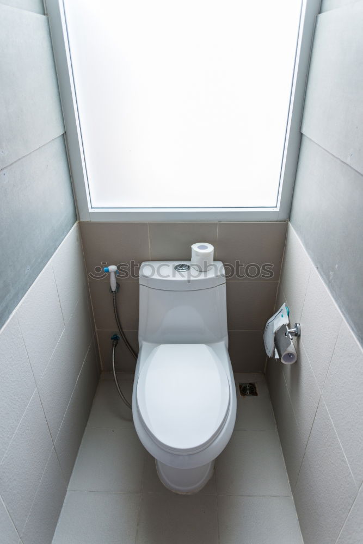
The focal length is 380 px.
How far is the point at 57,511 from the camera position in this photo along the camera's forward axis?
1.43 m

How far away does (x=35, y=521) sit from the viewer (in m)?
1.22

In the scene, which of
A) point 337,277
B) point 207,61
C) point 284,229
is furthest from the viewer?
point 284,229

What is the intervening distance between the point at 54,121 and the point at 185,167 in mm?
535

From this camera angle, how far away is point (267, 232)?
1.65 meters

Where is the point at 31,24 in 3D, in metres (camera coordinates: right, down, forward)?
(-0.46, -0.76, 1.15)

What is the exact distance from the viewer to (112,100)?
145 cm

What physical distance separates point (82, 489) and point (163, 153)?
142cm

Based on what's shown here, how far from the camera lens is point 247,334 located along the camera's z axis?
6.37 feet

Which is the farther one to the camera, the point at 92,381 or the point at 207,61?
the point at 92,381

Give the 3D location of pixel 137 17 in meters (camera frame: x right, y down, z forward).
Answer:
(-0.15, -0.89, 1.32)

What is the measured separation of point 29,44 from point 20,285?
0.73m

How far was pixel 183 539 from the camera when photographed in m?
1.39

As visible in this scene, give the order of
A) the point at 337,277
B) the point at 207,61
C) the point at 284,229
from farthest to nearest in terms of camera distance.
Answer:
the point at 284,229
the point at 207,61
the point at 337,277

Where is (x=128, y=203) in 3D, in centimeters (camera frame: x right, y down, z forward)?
(-23, -30, 164)

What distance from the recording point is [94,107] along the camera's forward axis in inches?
57.4

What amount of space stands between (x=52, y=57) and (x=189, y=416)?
134cm

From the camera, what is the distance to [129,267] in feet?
5.70

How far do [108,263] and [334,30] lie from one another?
3.97 feet

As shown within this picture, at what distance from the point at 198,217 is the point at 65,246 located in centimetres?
57

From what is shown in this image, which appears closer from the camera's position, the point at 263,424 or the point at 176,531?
the point at 176,531

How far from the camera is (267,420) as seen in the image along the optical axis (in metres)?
1.82

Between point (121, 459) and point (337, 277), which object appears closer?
point (337, 277)
